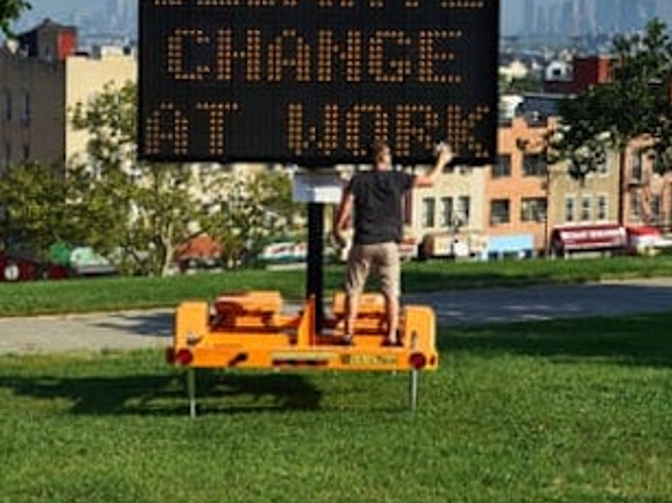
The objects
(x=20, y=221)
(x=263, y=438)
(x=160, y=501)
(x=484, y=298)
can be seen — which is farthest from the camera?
(x=20, y=221)

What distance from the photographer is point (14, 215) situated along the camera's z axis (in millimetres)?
54236

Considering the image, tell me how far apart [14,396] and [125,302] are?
1235cm

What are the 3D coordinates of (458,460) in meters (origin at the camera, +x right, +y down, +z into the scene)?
(0.93, 1.60, 13.12)

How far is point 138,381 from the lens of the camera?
1827 centimetres

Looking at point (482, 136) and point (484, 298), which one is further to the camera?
point (484, 298)

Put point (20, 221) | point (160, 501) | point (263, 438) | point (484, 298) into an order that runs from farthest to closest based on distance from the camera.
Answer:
point (20, 221), point (484, 298), point (263, 438), point (160, 501)

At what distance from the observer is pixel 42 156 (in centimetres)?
7561

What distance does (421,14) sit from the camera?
15.8 meters

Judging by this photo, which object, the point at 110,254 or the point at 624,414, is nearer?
the point at 624,414

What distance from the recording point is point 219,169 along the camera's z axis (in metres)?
58.1

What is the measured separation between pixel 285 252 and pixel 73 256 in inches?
427

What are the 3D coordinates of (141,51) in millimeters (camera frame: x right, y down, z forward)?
(-1789, -1841, 15551)

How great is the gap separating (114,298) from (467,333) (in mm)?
8080

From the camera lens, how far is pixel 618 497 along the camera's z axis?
1213cm

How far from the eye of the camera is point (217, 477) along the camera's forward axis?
12518mm

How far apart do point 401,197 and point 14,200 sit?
4111 centimetres

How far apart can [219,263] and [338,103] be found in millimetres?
44262

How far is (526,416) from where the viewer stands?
15108 mm

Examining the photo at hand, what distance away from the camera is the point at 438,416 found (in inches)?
591

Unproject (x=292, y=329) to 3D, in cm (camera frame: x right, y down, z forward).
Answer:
(-40, 71, 1556)

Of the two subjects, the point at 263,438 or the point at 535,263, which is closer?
the point at 263,438

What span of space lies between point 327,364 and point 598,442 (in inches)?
95.4
